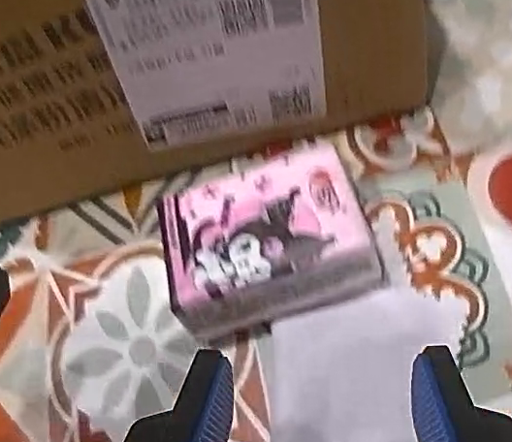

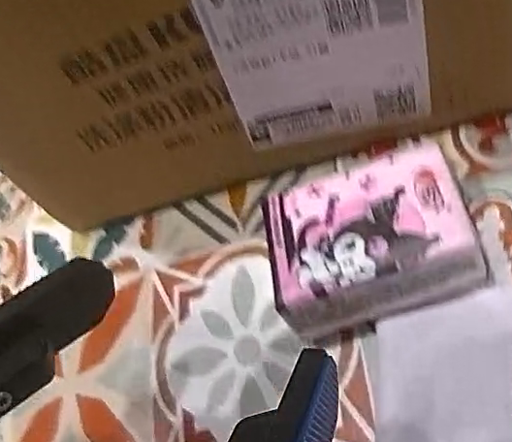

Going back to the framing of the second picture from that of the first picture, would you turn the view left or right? left
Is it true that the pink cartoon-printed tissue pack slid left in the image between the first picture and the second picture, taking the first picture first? no
